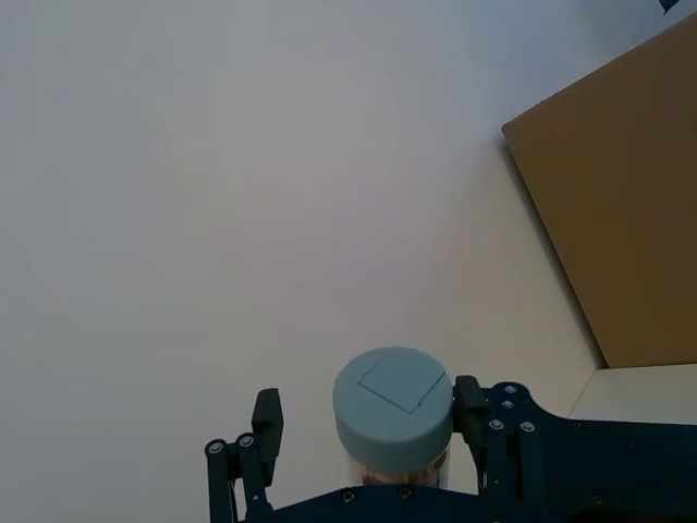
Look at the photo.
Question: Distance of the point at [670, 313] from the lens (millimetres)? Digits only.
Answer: 767

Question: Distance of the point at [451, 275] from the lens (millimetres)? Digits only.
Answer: 666

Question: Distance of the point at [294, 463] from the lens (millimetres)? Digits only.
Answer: 428

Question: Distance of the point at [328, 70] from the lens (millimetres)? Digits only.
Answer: 580

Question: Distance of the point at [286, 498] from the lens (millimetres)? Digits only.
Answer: 413

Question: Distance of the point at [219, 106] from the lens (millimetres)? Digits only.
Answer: 470

